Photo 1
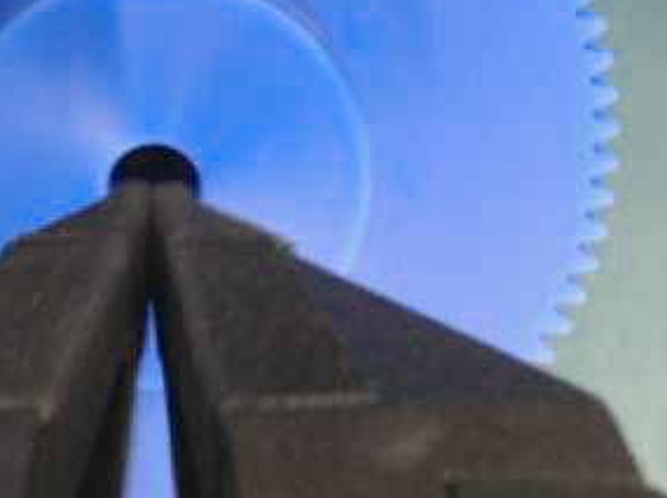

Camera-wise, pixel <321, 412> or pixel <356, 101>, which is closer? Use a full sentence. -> Comparing pixel <321, 412> and pixel <356, 101>, the smaller distance from the camera belongs to pixel <321, 412>.
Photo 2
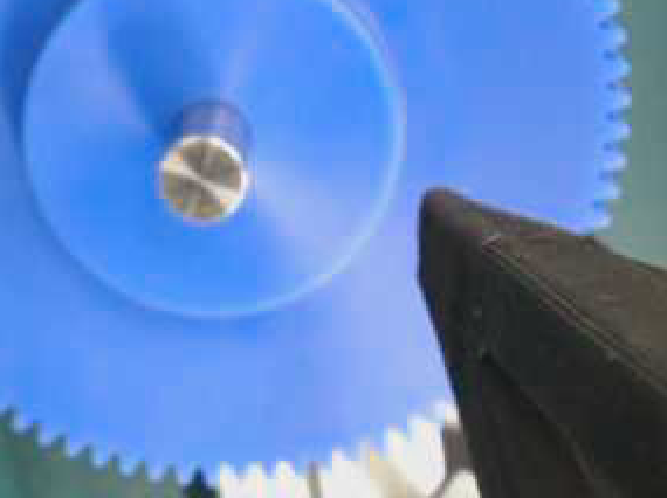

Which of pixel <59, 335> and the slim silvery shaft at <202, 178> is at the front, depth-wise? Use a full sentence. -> Between pixel <59, 335> and the slim silvery shaft at <202, 178>, the lens is nearest to the slim silvery shaft at <202, 178>.
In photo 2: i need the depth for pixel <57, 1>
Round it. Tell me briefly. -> In camera coordinates, pixel <57, 1> has a depth of 9in.
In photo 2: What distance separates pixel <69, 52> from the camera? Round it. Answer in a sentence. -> The distance between the camera and pixel <69, 52> comes out to 8in.
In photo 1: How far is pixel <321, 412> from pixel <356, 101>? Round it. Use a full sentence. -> The segment joining pixel <321, 412> and pixel <356, 101> has a length of 4in.
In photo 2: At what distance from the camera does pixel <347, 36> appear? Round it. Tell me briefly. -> The depth of pixel <347, 36> is 9in.
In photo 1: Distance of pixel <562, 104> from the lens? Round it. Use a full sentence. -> Relative to the camera, pixel <562, 104> sits at a depth of 8in.
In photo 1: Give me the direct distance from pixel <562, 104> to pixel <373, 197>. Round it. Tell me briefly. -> Straight-line distance, pixel <562, 104> to pixel <373, 197>: 1in.
